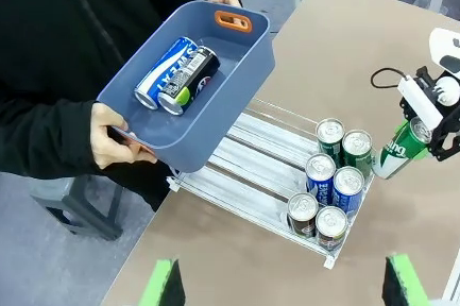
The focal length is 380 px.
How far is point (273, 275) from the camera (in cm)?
69.5
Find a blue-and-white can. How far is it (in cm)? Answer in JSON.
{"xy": [177, 56], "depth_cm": 61.0}
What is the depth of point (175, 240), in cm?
74.2
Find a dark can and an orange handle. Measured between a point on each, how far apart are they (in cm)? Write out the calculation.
Dark can: at (191, 78), depth ≈ 59.2 cm
Orange handle: at (238, 22), depth ≈ 63.7 cm
Difference across the image ≈ 12.5 cm
Depth difference = 63.7 − 59.2 = 4.5 cm
Total distance = √(difference across the image² + depth difference²) = √(12.5² + 4.5²) = 13.3 cm
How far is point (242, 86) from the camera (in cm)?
60.0
